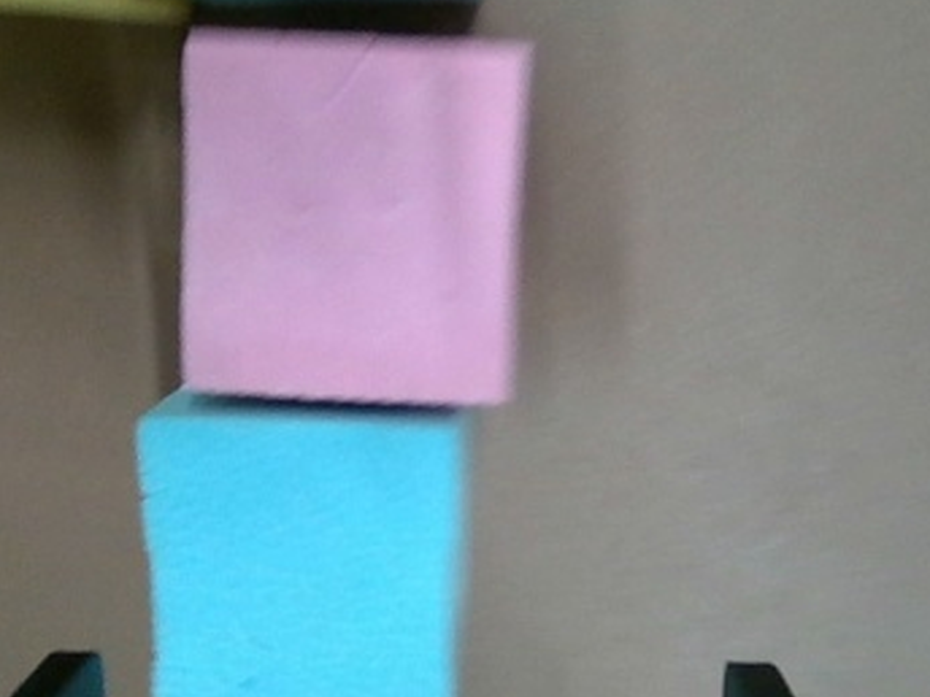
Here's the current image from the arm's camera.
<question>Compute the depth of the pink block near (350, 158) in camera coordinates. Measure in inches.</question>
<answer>~7.0 inches</answer>
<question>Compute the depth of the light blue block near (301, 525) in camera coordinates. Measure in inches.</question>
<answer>~7.3 inches</answer>
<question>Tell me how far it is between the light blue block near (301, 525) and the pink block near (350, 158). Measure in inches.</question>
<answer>~2.6 inches</answer>
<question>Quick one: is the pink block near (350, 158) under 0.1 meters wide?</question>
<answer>Yes</answer>
